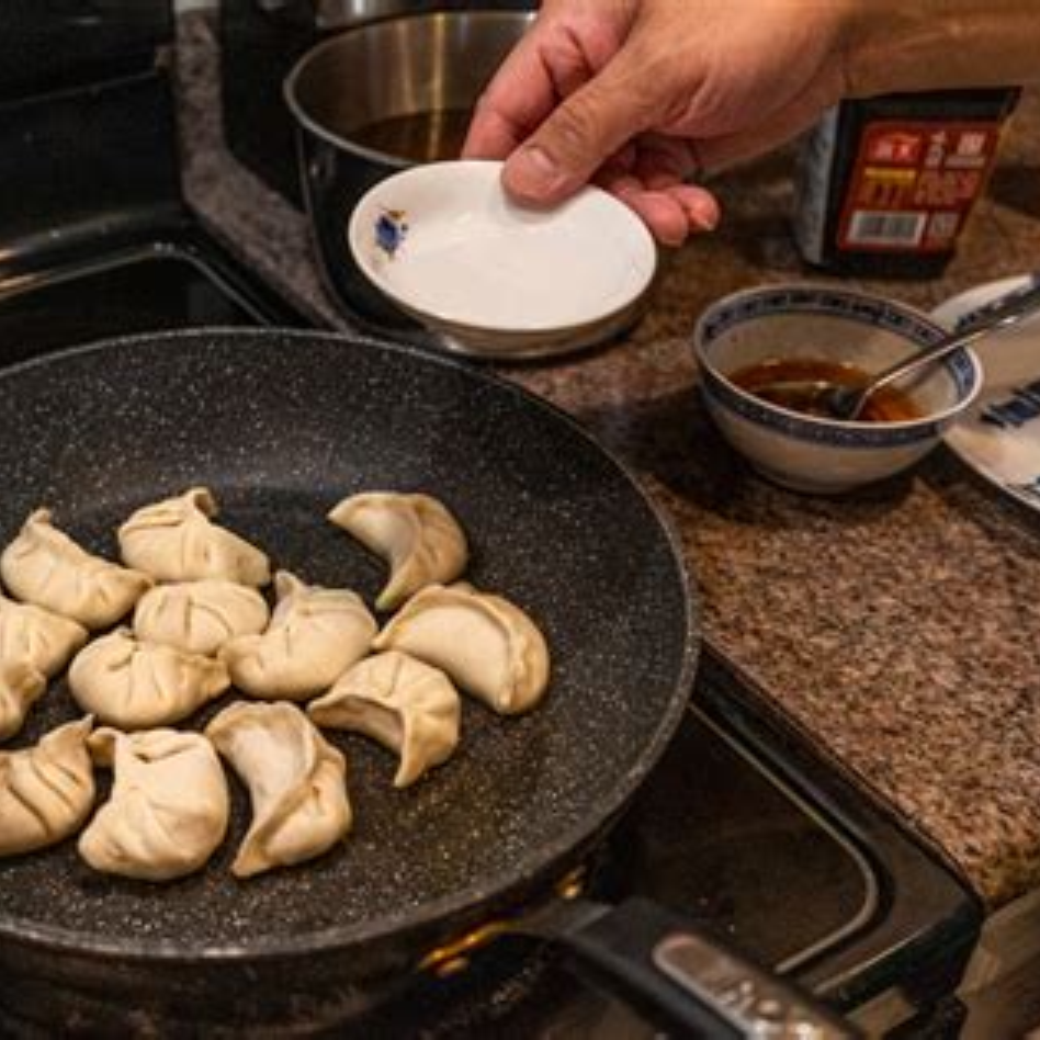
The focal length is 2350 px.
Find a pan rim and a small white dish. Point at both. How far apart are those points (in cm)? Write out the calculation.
Pan rim: at (261, 946), depth ≈ 68.0 cm
Small white dish: at (501, 261), depth ≈ 89.8 cm
Gap in the image plane ≈ 23.9 cm
Depth gap = 89.8 - 68.0 = 21.8 cm
Straight-line distance = √(gap in the image plane² + depth gap²) = √(23.9² + 21.8²) = 32.3 cm
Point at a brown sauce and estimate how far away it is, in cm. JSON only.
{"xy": [821, 373], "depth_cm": 91.6}
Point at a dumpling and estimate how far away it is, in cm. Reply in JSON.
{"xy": [8, 794], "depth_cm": 75.7}
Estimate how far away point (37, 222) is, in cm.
106.1
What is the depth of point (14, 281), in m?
1.047
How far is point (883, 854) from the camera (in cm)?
74.8
